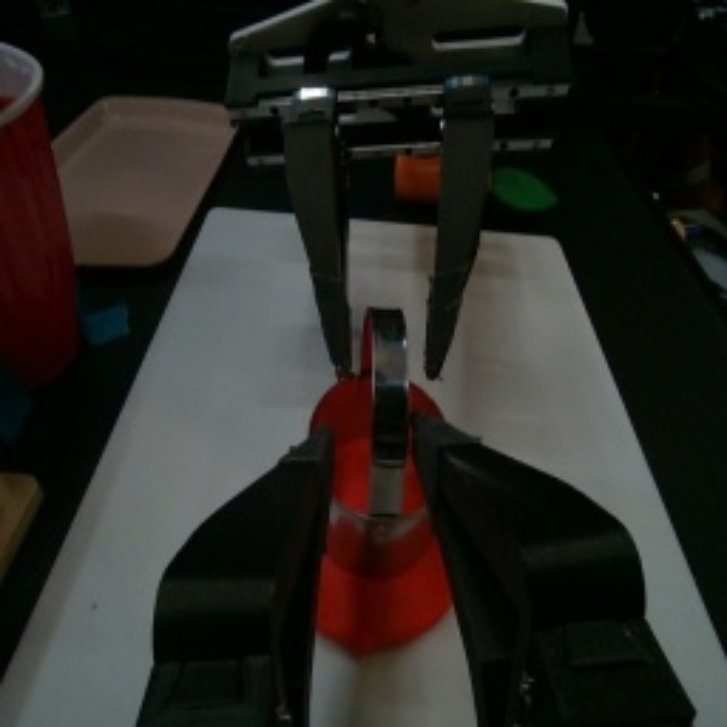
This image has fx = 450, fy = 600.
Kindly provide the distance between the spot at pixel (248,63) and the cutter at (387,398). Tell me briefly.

~5.0 inches

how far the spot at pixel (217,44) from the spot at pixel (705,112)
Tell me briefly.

roughly 22.8 inches

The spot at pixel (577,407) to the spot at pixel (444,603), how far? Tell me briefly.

Around 4.8 inches, point to point.

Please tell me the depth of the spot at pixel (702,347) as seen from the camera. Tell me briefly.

Around 10.7 inches.

